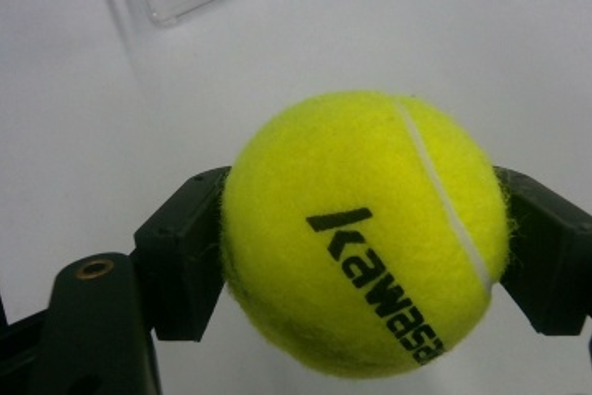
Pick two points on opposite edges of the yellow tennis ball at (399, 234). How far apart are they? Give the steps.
Real span ~ 6.1 cm
Edges: (222, 234), (507, 234)
Span in pixels = 507 - 222 = 285 px
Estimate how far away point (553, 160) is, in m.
0.201
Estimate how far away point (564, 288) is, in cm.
7.4
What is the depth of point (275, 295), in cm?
6.9
